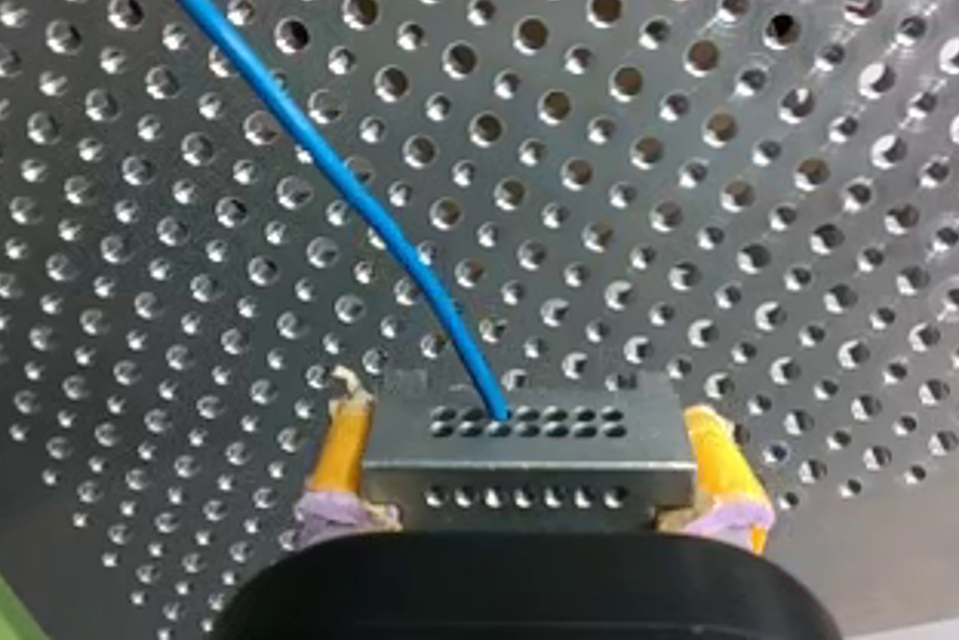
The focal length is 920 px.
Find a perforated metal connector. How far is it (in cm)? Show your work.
Location: (579, 466)
Edges: (370, 450), (690, 455)
Apparent size = sqrt((690 - 370)^2 + (455 - 450)^2) = 320 px
Actual size: about 3.9 cm
Depth = focal length * actual size / apparent size = 920 * 3.9 / 320 = 11.2 cm
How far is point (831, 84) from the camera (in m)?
0.241
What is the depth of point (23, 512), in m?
0.336
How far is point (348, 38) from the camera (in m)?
0.245
